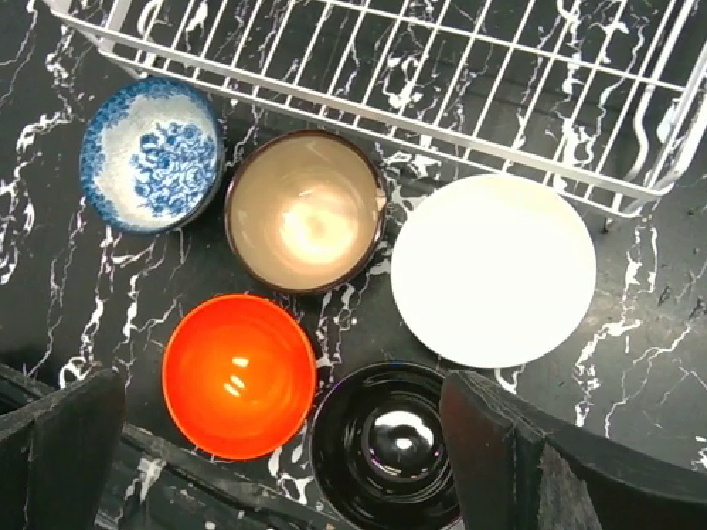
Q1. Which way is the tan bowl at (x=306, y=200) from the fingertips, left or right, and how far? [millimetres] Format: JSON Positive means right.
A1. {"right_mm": 8}

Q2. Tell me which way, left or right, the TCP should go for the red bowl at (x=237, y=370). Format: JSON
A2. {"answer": "left"}

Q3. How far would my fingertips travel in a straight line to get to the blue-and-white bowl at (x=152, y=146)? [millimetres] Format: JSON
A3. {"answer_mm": 366}

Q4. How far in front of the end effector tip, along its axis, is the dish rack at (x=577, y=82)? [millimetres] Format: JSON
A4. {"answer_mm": 285}

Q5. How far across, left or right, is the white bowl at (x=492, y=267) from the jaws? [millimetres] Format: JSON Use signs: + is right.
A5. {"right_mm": 119}

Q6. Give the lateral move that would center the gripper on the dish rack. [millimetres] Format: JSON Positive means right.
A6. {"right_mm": 197}

